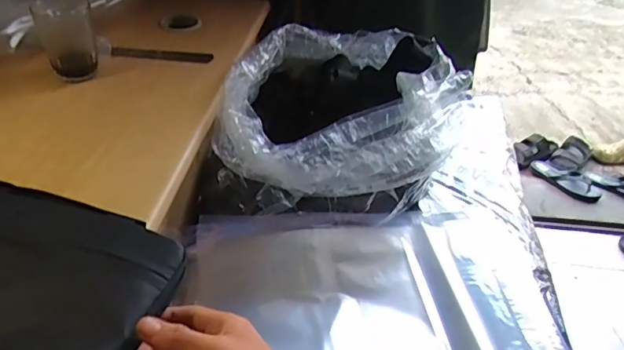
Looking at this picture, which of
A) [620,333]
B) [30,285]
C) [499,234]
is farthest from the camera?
[620,333]

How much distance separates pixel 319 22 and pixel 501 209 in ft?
2.015

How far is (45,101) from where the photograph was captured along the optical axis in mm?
613

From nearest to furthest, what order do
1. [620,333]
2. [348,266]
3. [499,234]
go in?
[348,266] < [499,234] < [620,333]

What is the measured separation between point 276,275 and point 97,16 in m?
0.452

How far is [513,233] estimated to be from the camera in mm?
723

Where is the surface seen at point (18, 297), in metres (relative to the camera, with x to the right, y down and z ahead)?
(-0.218, 0.091, 0.363)

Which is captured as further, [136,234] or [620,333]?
[620,333]

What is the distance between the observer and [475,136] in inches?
36.50

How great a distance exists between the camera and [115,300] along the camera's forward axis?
362 millimetres

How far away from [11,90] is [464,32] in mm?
894

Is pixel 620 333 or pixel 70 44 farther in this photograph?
pixel 620 333

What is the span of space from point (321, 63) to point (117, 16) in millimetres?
344

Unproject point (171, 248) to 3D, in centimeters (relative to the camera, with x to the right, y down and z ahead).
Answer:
(-11.8, 6.2, 41.3)

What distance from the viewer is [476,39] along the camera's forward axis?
3.691 ft

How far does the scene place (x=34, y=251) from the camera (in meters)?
0.396

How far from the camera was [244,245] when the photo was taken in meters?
0.605

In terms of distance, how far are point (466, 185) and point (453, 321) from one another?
309mm

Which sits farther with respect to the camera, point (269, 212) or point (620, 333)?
point (620, 333)

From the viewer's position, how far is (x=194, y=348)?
323mm

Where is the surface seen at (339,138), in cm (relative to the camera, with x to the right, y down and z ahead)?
(3.4, -4.5, 60.5)

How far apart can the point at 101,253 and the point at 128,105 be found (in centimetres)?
28.3

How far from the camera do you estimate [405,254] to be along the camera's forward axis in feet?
2.071
